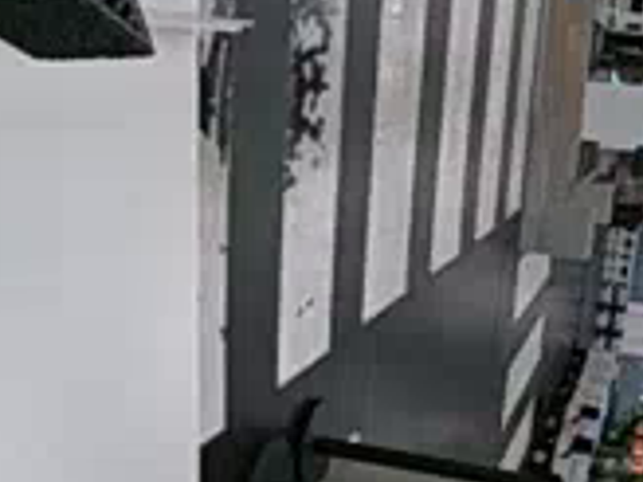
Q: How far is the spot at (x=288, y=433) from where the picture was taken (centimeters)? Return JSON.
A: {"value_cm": 281.4}
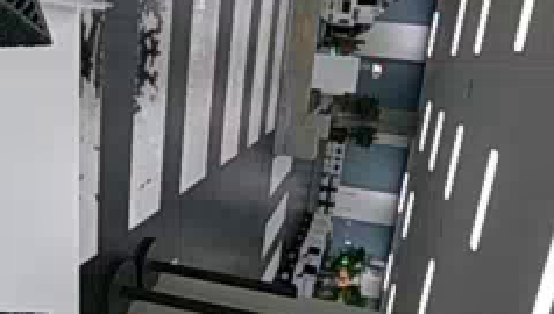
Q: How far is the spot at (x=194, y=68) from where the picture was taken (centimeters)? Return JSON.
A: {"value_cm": 323.1}
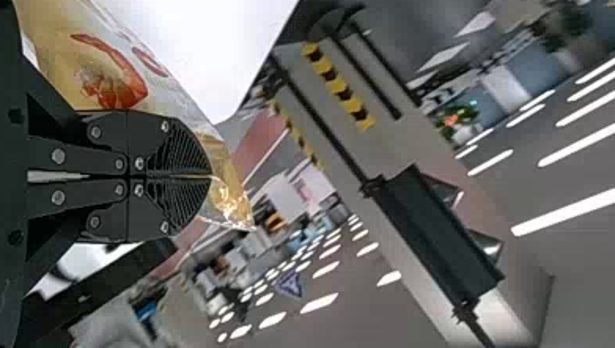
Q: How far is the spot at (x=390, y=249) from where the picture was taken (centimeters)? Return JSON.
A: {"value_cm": 282.6}
